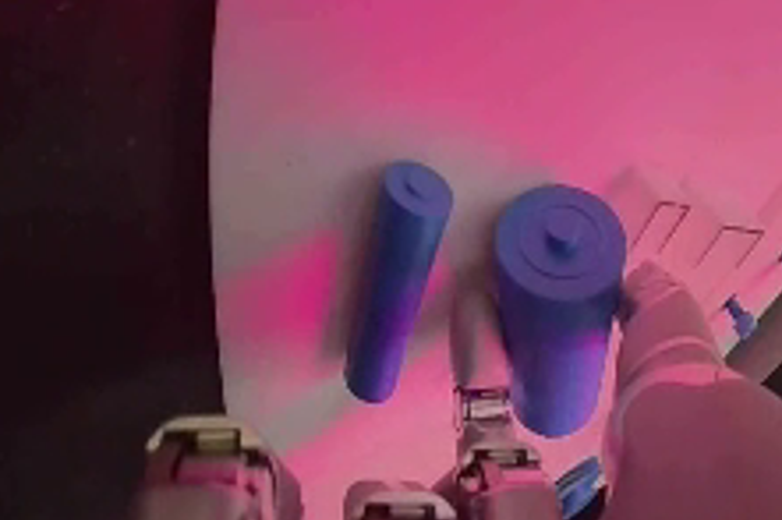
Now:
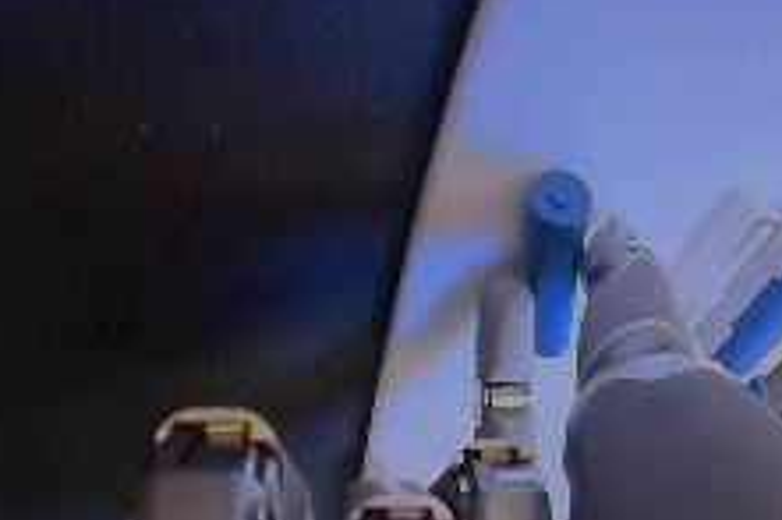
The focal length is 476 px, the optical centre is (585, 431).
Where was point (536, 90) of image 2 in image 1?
[329, 82]
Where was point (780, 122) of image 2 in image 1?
[676, 87]
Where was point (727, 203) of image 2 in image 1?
[623, 188]
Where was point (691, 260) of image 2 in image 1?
hidden
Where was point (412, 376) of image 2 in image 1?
[269, 418]
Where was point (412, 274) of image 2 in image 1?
[233, 312]
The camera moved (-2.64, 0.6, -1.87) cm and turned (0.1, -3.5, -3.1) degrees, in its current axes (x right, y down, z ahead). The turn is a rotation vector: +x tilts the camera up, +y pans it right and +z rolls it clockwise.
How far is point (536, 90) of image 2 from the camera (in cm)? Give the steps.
Match in image 1: (329, 82)
Lens distortion: too large to triangulate
Depth ≈ 8.6 cm
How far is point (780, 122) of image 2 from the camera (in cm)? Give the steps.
Match in image 1: (676, 87)
Lens distortion: too large to triangulate
Depth ≈ 13.4 cm
